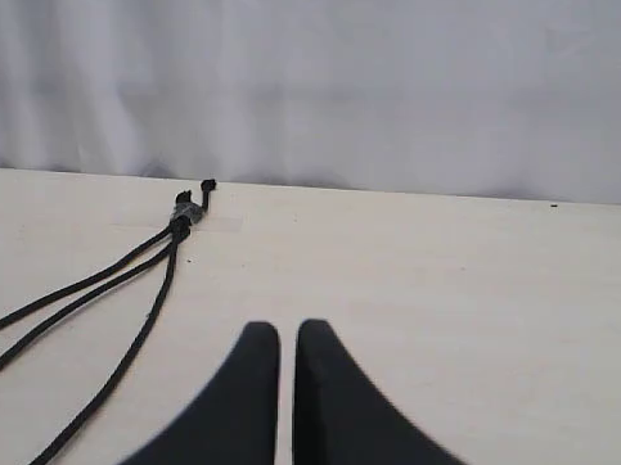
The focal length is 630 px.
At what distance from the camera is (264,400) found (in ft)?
0.28

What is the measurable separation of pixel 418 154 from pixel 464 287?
0.21 meters

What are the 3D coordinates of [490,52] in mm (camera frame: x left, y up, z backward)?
(-180, 182, -649)

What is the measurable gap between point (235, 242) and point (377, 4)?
279 millimetres

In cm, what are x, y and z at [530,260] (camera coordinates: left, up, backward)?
(-19.8, -2.5, -59.1)

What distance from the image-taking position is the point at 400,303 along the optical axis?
1.721 ft

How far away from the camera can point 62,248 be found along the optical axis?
1.969ft

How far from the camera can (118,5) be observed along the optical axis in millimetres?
677

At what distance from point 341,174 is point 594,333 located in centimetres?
32.9

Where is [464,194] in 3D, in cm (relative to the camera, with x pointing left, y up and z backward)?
(-17.2, 4.3, -72.3)

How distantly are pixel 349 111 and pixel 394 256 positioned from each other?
189 millimetres

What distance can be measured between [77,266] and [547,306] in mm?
405

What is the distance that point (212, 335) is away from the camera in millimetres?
482

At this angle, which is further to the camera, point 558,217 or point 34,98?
point 34,98

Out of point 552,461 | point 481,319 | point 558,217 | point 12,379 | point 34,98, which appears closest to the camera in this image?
point 552,461

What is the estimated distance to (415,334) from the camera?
1.601 feet

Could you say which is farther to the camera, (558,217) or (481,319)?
(558,217)

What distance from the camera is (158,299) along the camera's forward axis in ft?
1.71

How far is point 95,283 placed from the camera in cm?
54.5

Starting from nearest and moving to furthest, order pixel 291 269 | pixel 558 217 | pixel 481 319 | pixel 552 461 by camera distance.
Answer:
pixel 552 461
pixel 481 319
pixel 291 269
pixel 558 217

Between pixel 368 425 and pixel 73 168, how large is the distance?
0.77 m

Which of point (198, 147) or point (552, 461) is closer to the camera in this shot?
point (552, 461)

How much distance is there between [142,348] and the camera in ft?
1.53
